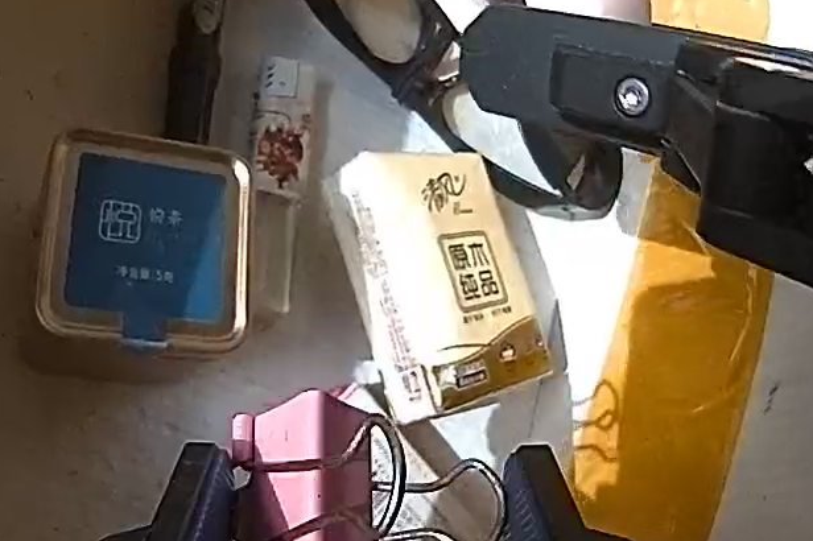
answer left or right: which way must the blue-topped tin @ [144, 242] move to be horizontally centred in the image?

right

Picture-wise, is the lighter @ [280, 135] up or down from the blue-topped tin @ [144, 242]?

up

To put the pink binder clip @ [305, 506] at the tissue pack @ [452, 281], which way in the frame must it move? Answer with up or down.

up

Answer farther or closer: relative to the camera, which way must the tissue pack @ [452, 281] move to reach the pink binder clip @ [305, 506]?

closer

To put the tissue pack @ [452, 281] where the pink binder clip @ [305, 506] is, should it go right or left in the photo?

left

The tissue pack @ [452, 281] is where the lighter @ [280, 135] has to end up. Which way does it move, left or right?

right

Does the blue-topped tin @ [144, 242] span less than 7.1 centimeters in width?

yes

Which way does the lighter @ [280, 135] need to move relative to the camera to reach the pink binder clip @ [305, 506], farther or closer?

closer

